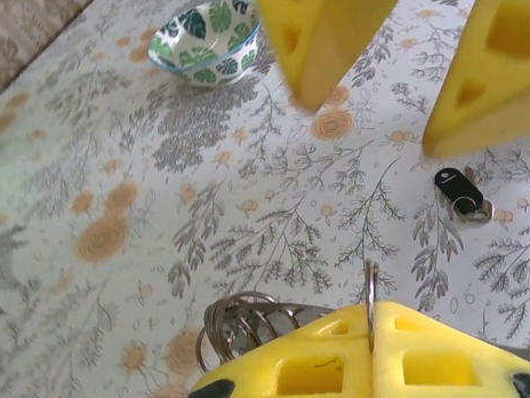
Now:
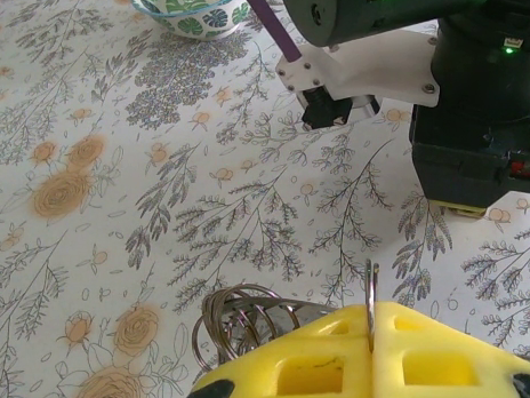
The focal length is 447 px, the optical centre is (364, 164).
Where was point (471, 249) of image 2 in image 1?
[480, 248]
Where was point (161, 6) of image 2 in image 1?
[176, 60]
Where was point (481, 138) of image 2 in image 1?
moved
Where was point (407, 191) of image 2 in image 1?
[417, 203]
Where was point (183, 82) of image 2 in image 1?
[202, 127]
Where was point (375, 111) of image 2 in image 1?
moved
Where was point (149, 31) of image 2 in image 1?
[165, 84]
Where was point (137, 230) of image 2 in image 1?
[176, 263]
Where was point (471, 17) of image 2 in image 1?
moved
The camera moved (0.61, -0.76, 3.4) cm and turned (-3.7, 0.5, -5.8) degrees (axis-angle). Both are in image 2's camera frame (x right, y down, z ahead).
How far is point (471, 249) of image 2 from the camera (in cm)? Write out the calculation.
In image 1: (480, 248)
Lens distortion: small
Without the rotation = (480, 248) rotated by (3.7, -0.5, 5.8) degrees = (467, 229)
Parallax in y = 229 - 249 = -20 px
Pixels from centre = 229 - 164 = 65 px
Depth = (focal length · move down - pixels from centre · move ahead) / parallax = (447 · (-0.76) - 65 · 3.4) / (-20) = (-339.72 - 221) / (-20) = -560.72 / (-20) = 28.0 cm
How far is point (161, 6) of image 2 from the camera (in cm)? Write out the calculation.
In image 1: (176, 60)
Lens distortion: small
Without the rotation = (176, 60) rotated by (3.7, -0.5, 5.8) degrees = (181, 9)
Parallax in x = 181 - 161 = 20 px
Pixels from centre = 181 - 364 = -183 px
Depth = (focal length · move right - pixels from centre · move ahead) / parallax = (447 · 0.61 - (-183) · 3.4) / 20 = (272.67 - (-622.2)) / 20 = 894.87 / 20 = 44.7 cm
